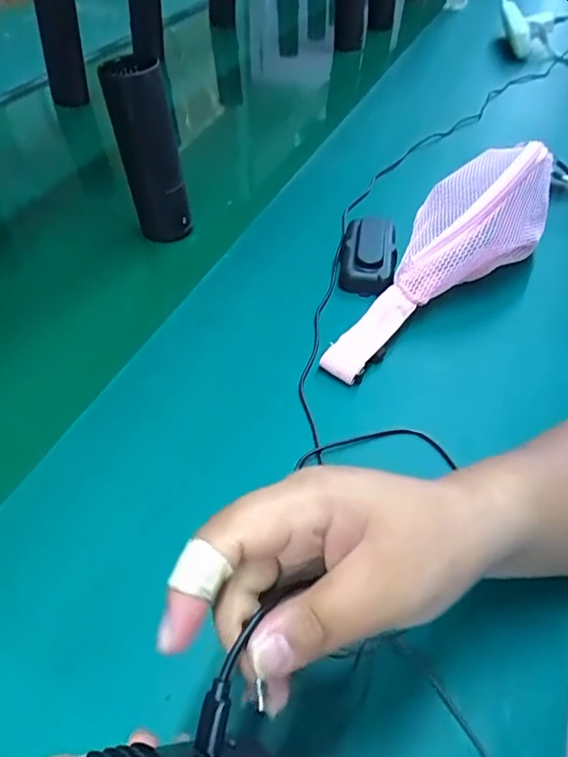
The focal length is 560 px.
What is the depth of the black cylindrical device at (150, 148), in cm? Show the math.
Edges: (123, 55), (175, 241)
Physical span ~ 19.0 cm
Apparent span = sqrt((175 - 123)**2 + (241 - 55)**2) = 193 px
Distance from the camera = focal length * physical span / apparent span = 560 * 19.0 / 193 = 55.1 cm
